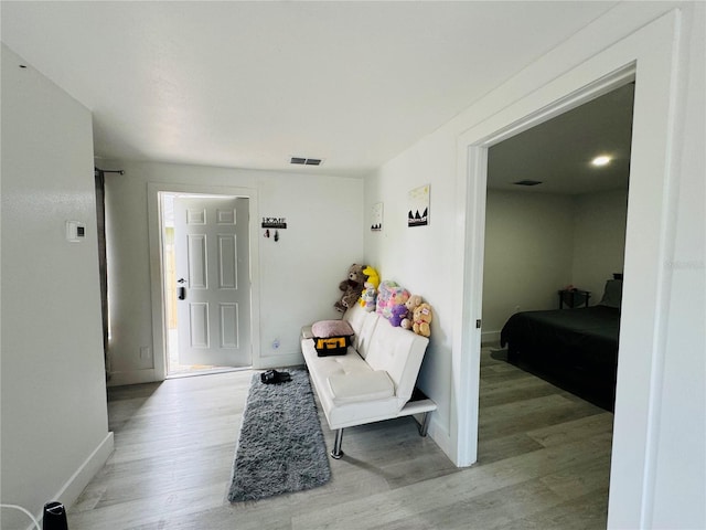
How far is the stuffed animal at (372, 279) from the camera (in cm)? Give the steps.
Edge pixels: (370, 265), (374, 288)
Actual size ≈ 26.2 cm
Size in pixels = √((374 - 370)² + (288 - 265)²) = 23 px
Focal length ≈ 300 px
Depth = focal length · actual size / size in pixels = 300 · 26.2 / 23 = 341.7 cm
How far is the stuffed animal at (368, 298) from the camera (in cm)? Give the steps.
Edge pixels: (372, 283), (365, 310)
Actual size ≈ 28.7 cm
Size in pixels = √((372 - 365)² + (310 - 283)²) = 28 px
Depth = focal length · actual size / size in pixels = 300 · 28.7 / 28 = 307.5 cm
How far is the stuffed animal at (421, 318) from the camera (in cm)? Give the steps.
Edge pixels: (425, 302), (422, 336)
Actual size ≈ 26.0 cm
Size in pixels = √((425 - 422)² + (336 - 302)²) = 34 px
Depth = focal length · actual size / size in pixels = 300 · 26.0 / 34 = 229.4 cm
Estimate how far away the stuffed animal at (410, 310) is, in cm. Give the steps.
Edge pixels: (417, 294), (403, 328)
Actual size ≈ 30.0 cm
Size in pixels = √((417 - 403)² + (328 - 294)²) = 37 px
Depth = focal length · actual size / size in pixels = 300 · 30.0 / 37 = 243.2 cm
